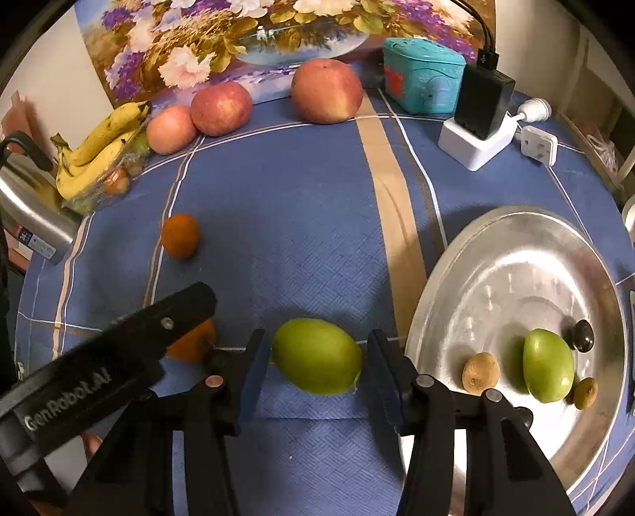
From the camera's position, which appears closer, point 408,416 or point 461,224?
point 408,416

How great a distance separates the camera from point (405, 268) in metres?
0.152

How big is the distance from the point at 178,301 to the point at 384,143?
0.211 meters

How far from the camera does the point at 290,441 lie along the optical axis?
0.122 meters

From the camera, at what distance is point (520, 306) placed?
129 mm

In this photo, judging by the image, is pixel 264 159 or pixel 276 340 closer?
pixel 276 340

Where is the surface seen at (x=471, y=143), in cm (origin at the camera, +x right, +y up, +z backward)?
(13.8, 11.4, -16.1)

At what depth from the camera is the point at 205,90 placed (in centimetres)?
20.9

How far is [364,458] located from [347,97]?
11.51 inches

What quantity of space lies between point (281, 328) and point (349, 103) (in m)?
0.214

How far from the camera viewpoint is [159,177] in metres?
0.239

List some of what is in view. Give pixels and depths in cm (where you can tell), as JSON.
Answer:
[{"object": "green fruit", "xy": [317, 356], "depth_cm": 11.1}, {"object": "charger block", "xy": [476, 134], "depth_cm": 15.8}, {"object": "teal box", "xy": [422, 75], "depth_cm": 17.0}, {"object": "silver plate", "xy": [436, 286], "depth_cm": 11.6}, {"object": "steel kettle", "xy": [28, 206]}]

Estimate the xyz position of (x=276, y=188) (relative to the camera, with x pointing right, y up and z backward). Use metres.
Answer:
(-0.033, 0.071, -0.193)

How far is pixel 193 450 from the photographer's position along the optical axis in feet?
0.149

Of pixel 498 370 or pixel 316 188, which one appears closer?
pixel 498 370

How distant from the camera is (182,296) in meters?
0.096

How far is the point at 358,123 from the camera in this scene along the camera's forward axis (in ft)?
0.708

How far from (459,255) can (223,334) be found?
15.8 centimetres
